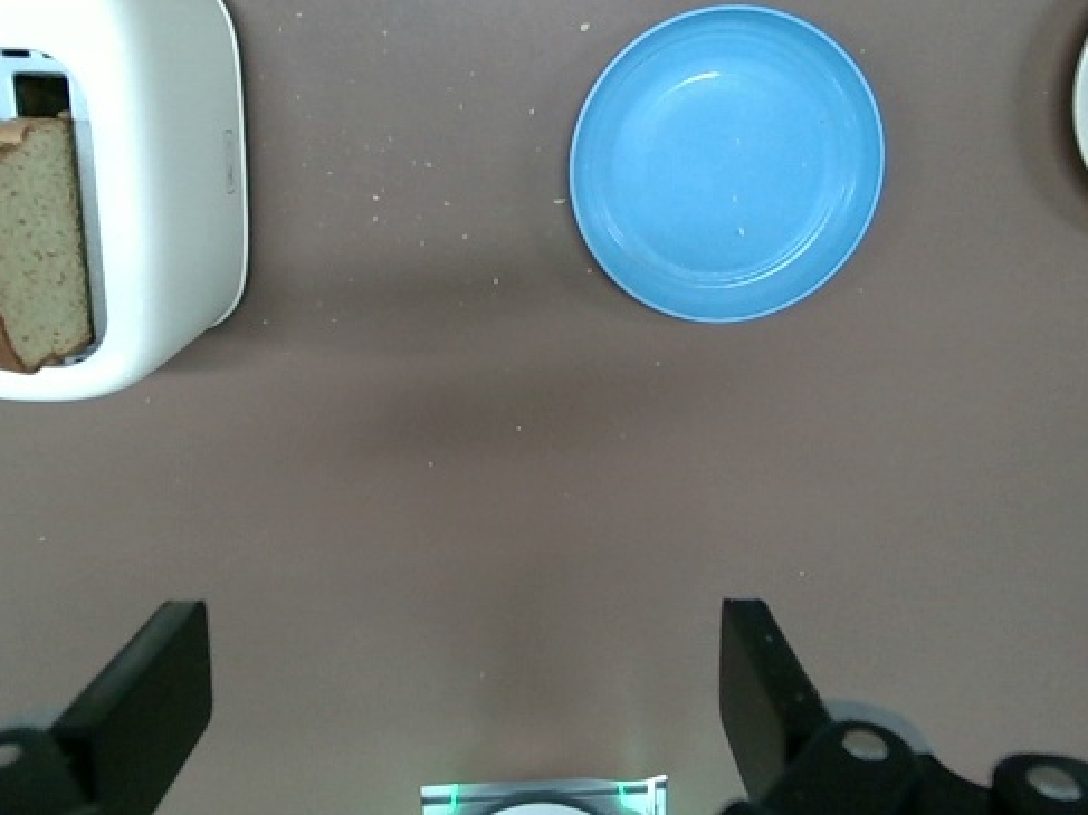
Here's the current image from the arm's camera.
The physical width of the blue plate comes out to 20 cm.
